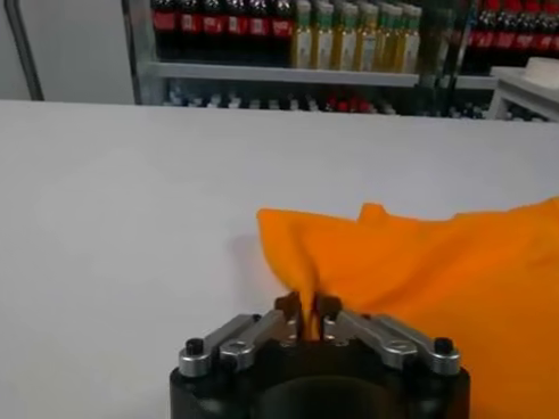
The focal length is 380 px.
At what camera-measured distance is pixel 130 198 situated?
34.4cm

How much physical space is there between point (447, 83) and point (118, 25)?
133.7 centimetres

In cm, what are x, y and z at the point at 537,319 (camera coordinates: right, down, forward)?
(16.0, 6.8, 22.7)

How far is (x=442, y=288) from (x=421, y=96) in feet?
3.804

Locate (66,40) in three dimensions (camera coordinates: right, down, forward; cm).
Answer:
(-91.9, -72.9, 163.0)

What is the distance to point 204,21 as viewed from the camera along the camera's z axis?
112.8cm

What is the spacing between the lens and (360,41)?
1.200 metres

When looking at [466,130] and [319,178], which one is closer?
[319,178]

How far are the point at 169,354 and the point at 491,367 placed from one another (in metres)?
0.177

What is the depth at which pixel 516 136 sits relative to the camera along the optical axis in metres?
0.549

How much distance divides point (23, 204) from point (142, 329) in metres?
0.194

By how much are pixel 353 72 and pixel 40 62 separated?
139.0 cm

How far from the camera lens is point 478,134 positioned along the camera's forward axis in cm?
53.9

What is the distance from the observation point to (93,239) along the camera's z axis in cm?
29.1

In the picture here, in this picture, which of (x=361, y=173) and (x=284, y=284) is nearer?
(x=284, y=284)

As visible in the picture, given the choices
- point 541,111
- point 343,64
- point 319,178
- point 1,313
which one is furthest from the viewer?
point 343,64

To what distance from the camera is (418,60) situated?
49.16 inches

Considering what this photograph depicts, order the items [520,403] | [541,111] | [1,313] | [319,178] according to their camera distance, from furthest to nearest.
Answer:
[541,111] > [319,178] > [1,313] > [520,403]

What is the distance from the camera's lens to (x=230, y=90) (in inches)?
56.10

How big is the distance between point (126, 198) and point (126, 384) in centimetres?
19.3

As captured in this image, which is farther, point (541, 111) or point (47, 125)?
point (541, 111)

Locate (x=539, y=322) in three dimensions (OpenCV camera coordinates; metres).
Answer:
(0.159, 0.069, 0.225)

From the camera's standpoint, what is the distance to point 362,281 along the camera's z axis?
264 mm
